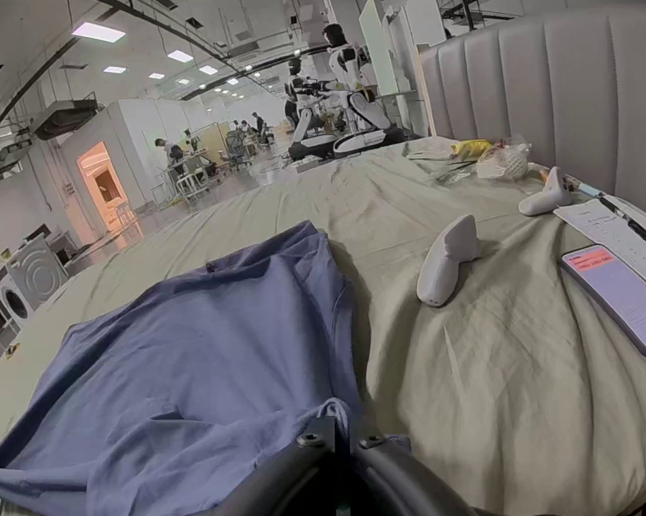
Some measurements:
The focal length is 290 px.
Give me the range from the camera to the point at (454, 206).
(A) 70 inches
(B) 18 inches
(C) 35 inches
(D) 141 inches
B

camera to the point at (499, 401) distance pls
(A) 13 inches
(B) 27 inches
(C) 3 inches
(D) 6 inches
D

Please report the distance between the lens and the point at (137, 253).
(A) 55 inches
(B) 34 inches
B

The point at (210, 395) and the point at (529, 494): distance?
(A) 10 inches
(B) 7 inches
A

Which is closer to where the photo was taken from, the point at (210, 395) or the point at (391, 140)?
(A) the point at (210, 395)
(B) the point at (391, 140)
A

